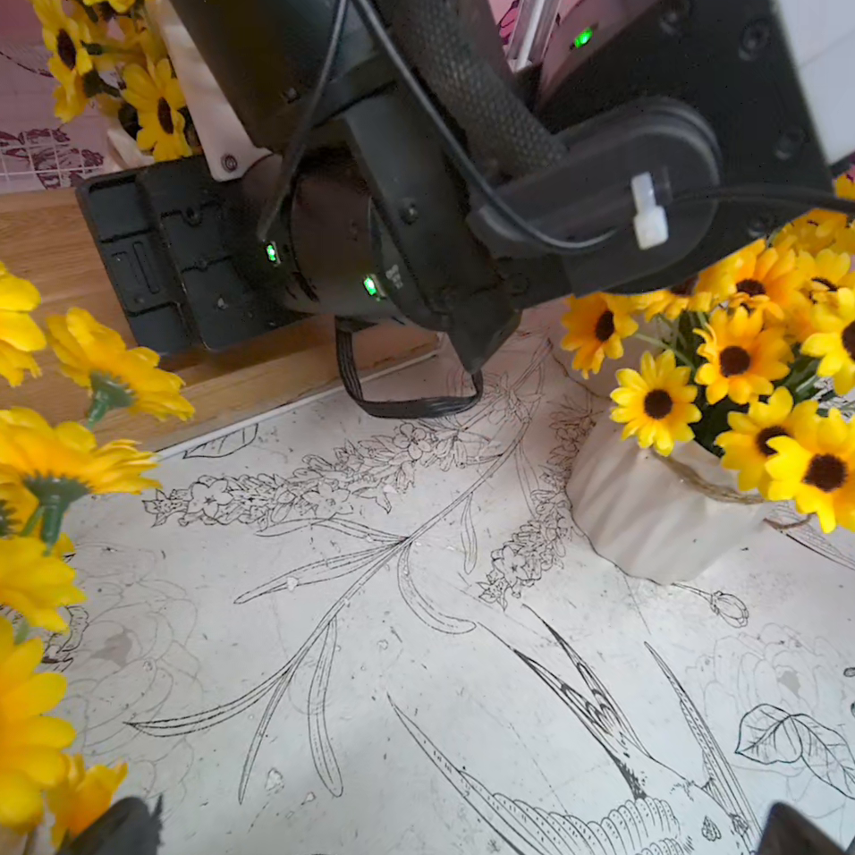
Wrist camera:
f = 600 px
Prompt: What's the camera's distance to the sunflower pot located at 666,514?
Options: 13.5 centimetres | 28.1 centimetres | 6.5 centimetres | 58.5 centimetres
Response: 28.1 centimetres

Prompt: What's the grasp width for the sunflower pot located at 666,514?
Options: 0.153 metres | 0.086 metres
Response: 0.086 metres

